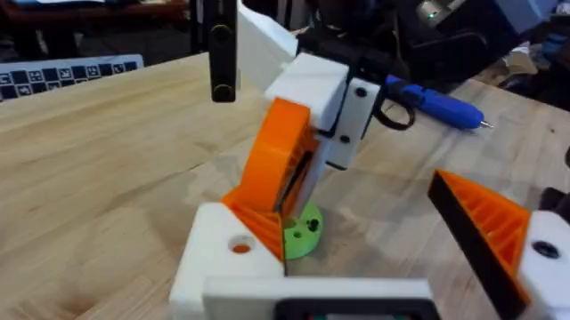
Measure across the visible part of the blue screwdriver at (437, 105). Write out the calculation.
Physical size: about 4.5 cm
Edges: (434, 117), (442, 94)
Size in pixels = sqrt((442 - 434)^2 + (117 - 94)^2) = 24 px
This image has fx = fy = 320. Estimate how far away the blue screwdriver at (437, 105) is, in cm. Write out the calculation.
Distance = focal length * physical size / size in pixels = 320 * 4.5 / 24 = 60.0 cm
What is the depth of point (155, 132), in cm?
48.6
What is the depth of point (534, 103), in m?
0.772
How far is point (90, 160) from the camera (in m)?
0.419
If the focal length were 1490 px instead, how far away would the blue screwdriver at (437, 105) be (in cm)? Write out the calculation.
Distance = focal length * physical size / size in pixels = 1490 * 4.5 / 24 = 279.4 cm
